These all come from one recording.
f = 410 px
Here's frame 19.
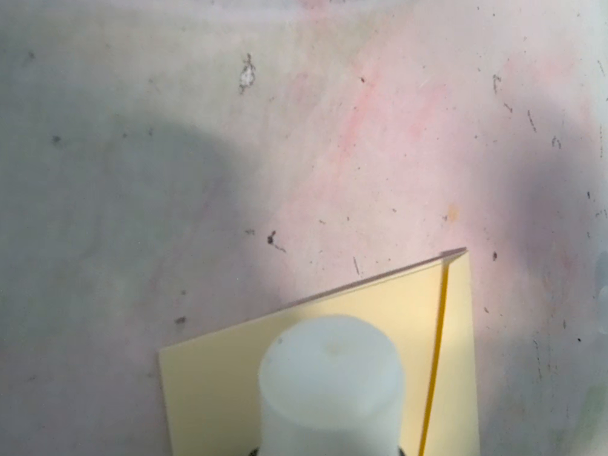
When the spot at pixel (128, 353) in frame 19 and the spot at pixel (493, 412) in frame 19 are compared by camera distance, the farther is the spot at pixel (493, 412) in frame 19.
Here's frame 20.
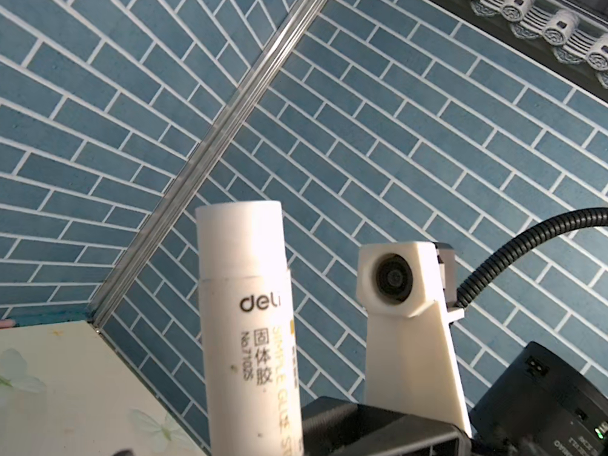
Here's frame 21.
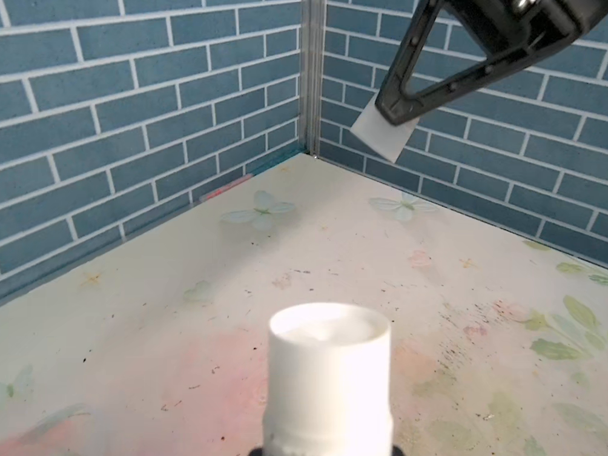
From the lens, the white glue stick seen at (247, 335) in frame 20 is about 10.5cm away.
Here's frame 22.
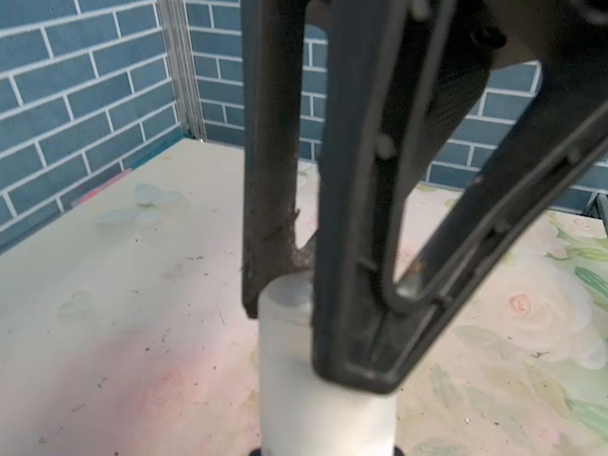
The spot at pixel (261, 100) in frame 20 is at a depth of 80.8cm.
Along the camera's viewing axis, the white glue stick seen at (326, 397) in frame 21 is 6.9cm out.
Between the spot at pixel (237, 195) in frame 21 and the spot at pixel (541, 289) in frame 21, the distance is 47.2cm.
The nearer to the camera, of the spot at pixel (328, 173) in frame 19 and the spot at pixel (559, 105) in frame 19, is the spot at pixel (328, 173) in frame 19.
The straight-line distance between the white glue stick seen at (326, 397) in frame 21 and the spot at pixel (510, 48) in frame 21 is 16.1cm.
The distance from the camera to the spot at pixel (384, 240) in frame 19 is 12.3cm.
